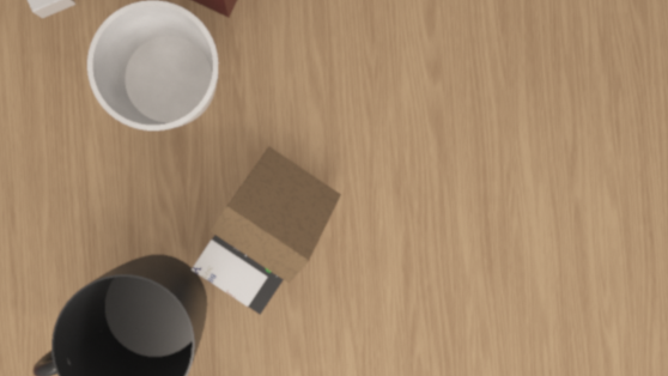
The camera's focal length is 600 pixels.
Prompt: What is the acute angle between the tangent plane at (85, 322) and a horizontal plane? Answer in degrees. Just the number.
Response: 88

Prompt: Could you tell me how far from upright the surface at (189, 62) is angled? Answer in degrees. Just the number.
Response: 90

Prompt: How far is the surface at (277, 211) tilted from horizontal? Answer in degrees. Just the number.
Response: 47

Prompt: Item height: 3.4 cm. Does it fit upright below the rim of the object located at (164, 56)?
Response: yes

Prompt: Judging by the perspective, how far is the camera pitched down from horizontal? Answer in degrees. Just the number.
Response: 84

